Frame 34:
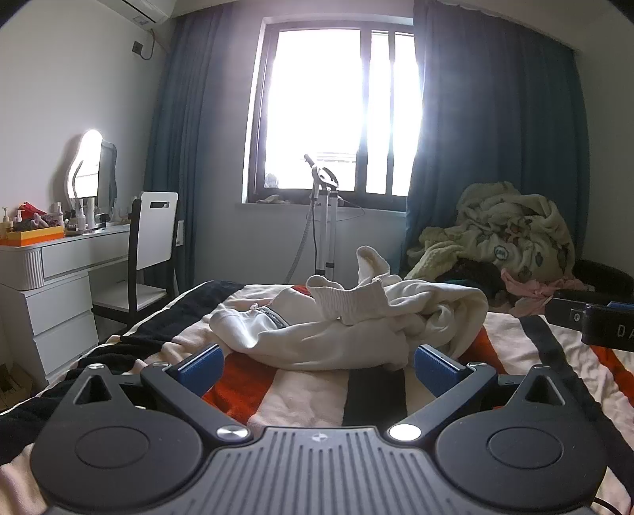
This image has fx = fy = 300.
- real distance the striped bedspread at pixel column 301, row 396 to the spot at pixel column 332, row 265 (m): 1.4
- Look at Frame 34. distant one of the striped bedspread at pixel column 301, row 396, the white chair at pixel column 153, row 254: white chair
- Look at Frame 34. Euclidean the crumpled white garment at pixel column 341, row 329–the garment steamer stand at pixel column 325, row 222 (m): 1.2
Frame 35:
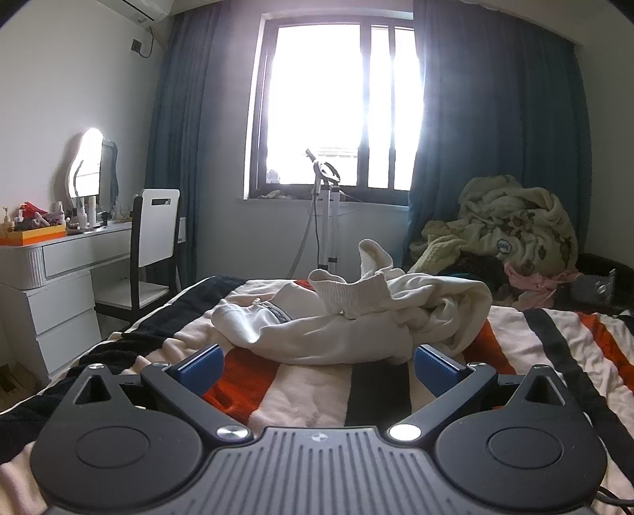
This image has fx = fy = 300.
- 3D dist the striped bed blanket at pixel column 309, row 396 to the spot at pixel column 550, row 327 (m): 0.6
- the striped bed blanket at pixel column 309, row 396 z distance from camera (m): 0.4
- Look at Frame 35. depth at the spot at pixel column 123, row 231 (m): 1.2
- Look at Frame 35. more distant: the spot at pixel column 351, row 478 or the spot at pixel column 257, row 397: spot at pixel column 257, row 397
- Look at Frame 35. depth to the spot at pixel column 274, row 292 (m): 0.7
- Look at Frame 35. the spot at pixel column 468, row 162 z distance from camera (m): 1.5
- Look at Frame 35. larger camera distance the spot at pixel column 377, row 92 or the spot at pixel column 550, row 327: spot at pixel column 377, row 92
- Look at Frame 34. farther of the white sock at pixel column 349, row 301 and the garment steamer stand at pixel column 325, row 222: garment steamer stand
